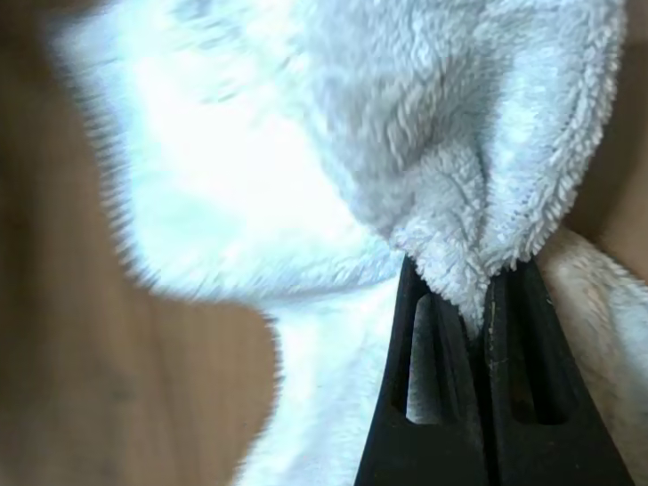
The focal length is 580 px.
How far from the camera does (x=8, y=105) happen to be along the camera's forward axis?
0.207m

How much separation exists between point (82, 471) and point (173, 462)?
0.201 feet

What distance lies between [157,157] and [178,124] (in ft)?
0.041

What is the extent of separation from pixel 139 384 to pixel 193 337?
0.042 meters

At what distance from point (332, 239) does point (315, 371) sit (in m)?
0.035

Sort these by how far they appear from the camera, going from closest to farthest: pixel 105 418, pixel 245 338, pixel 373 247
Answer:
pixel 373 247 → pixel 245 338 → pixel 105 418

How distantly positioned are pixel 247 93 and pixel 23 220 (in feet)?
0.394

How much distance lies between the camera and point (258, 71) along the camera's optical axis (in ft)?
0.473

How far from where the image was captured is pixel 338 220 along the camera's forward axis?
137mm

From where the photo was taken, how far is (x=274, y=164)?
0.482 feet

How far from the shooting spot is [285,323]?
158mm

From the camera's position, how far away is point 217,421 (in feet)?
0.699

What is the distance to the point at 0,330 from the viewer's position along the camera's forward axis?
253 millimetres

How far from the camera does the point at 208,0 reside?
14.7 cm

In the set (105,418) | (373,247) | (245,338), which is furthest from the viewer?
(105,418)

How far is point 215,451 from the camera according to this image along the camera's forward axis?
0.218 m

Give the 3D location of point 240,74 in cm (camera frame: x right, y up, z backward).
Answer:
(-2.0, 4.1, -14.7)

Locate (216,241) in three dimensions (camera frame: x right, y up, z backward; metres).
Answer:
(-0.028, 0.000, -0.159)

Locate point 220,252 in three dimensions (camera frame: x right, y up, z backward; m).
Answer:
(-0.027, -0.003, -0.158)

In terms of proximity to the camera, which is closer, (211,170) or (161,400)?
(211,170)

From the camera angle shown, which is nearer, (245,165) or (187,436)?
(245,165)

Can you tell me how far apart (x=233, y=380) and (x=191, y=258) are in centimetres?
5.9

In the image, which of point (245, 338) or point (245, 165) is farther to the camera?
point (245, 338)
